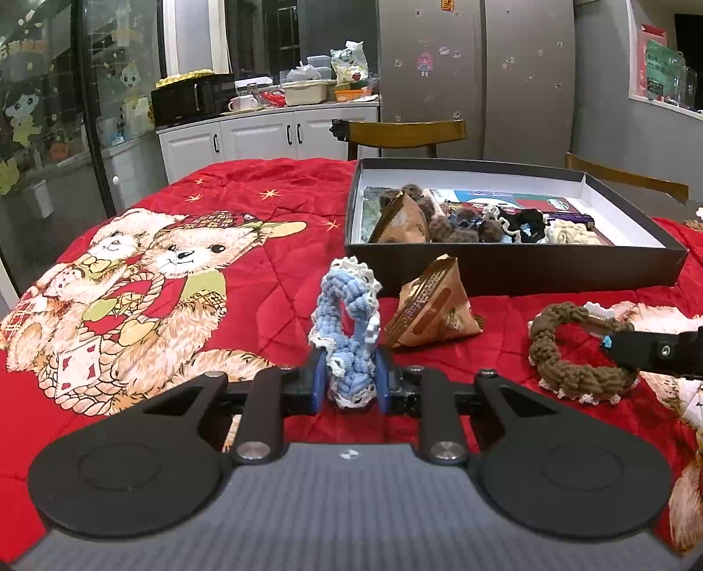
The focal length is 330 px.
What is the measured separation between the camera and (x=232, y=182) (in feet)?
1.54

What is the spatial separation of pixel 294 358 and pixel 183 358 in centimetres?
7.1

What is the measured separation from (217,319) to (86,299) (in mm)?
163

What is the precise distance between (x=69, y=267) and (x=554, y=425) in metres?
0.45

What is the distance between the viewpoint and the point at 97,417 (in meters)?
0.14

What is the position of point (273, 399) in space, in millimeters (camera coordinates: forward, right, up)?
(81, -21, -32)

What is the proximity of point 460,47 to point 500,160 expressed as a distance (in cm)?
55.0

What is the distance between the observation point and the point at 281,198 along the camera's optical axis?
1.313 feet

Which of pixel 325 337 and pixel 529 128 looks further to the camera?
pixel 529 128

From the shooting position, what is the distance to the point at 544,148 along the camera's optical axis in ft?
4.20

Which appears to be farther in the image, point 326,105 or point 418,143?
point 326,105

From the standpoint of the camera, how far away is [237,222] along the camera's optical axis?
1.145 ft

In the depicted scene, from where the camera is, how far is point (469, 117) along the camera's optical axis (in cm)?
125.5

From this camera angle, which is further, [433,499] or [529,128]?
[529,128]

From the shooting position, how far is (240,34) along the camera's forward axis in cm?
178.2

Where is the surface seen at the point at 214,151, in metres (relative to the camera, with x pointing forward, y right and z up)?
(1.764, -0.828, 0.755)

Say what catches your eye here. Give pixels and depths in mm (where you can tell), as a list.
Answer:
- blue crocheted scrunchie [347, 334]
- purple stick [569, 216]: 288 mm
- red bear-print quilt [246, 272]: 261 mm
- brown pyramid-shaped snack packet [433, 308]: 174 mm
- black box [527, 270]: 207 mm

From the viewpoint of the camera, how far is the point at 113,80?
50.85 inches
